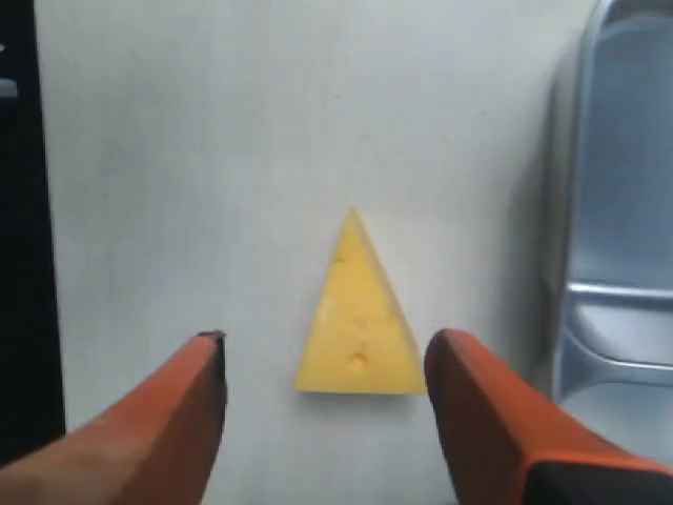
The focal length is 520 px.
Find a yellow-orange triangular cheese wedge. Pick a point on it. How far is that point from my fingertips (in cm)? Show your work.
Where the fingertips would meet: at (332, 367), depth ≈ 12.0 cm
Yellow-orange triangular cheese wedge: at (353, 327), depth ≈ 19.4 cm
Ahead = object depth − fingertip depth = 19.4 − 12.0 = 7.4 cm
Right of the fingertips ≈ 0.8 cm
Down from the fingertips ≈ 0.5 cm
Distance = √(ahead² + right² + down²) = √(7.4² + 0.8² + 0.5²) = 7.5 cm
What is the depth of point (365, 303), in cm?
19.4
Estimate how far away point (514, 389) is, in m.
0.09
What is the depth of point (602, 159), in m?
0.20
